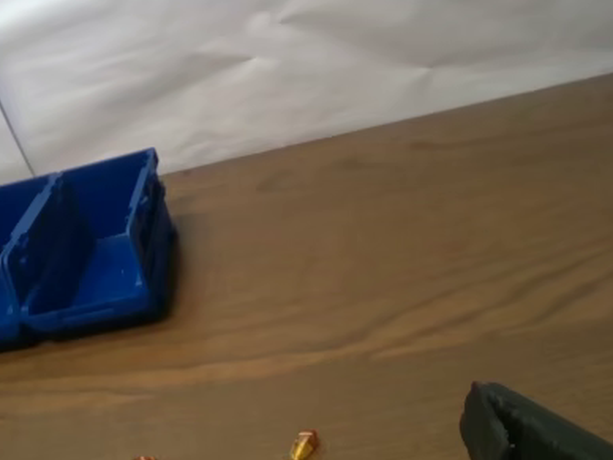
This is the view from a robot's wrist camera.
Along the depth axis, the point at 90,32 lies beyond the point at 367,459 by 23.6 cm.
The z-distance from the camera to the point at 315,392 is 30.5 cm.
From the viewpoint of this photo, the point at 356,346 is 33.1 cm away.
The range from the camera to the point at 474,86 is 60.7 cm.
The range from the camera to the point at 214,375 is 32.8 cm.
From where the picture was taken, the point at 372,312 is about 35.6 cm away.
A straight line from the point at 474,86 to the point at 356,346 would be 39.3 cm long.
